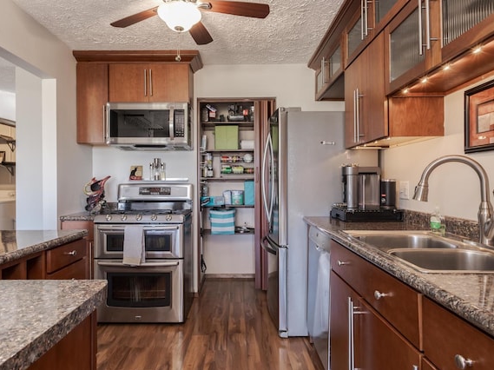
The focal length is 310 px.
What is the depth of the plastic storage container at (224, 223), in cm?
339.6
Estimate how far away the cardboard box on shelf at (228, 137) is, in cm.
345.9
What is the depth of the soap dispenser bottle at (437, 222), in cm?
165.4
